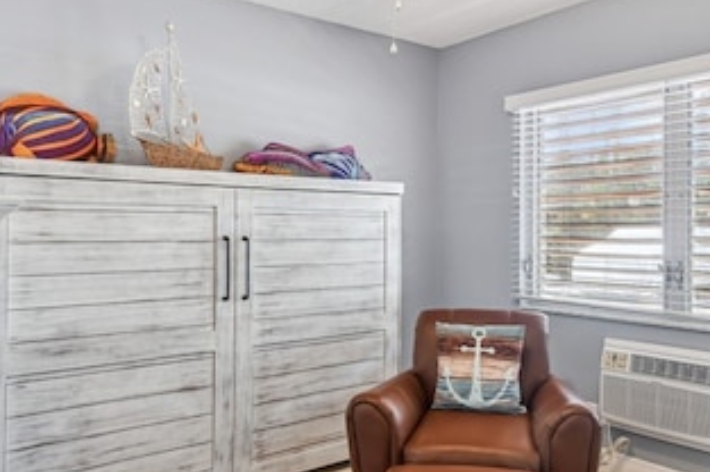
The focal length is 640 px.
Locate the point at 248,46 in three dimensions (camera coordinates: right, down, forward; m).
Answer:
(-0.56, -1.03, 3.52)

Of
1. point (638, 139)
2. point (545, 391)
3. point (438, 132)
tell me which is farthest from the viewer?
point (438, 132)

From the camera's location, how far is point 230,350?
3.03m

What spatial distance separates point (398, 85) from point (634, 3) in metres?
1.54

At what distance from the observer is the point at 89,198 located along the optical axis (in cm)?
269

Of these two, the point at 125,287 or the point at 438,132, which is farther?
the point at 438,132

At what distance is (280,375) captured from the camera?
3180mm

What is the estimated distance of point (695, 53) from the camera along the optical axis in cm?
282

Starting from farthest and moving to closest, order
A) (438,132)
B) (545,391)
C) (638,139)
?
(438,132), (638,139), (545,391)

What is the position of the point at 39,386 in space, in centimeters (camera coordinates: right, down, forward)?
(-118, 57, 260)

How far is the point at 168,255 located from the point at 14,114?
0.81 meters

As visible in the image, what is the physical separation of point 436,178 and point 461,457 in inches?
92.3

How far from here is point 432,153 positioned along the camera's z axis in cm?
428

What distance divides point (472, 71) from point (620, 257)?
157 cm

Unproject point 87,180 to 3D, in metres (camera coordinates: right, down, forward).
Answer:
(-1.05, -0.23, 2.68)

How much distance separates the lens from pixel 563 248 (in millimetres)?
3478

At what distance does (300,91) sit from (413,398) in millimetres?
1914

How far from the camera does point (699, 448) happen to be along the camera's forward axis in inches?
109

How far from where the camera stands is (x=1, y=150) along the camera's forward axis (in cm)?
266

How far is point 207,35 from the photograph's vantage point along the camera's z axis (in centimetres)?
339

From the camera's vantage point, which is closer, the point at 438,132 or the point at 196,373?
the point at 196,373

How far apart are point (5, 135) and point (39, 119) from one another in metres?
0.14
